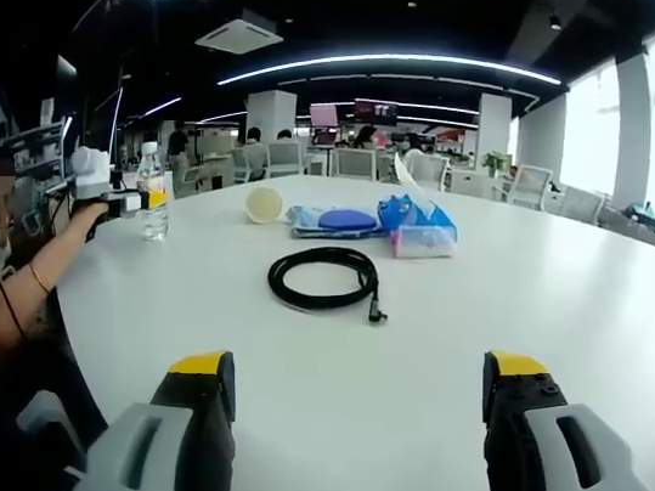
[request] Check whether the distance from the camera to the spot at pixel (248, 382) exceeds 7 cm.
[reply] yep
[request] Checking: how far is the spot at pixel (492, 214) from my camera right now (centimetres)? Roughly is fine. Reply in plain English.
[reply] The spot at pixel (492, 214) appears at a camera distance of 69 cm.
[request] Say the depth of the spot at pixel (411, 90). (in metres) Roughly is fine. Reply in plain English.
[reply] The spot at pixel (411, 90) sits 4.97 m from the camera.
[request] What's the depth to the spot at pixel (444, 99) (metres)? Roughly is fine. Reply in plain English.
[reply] The spot at pixel (444, 99) is at a depth of 4.88 m.
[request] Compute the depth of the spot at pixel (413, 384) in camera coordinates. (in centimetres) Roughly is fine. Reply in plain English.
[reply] From the viewpoint of this photo, the spot at pixel (413, 384) is 16 cm away.
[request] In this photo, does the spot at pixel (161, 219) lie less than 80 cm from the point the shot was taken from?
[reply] yep
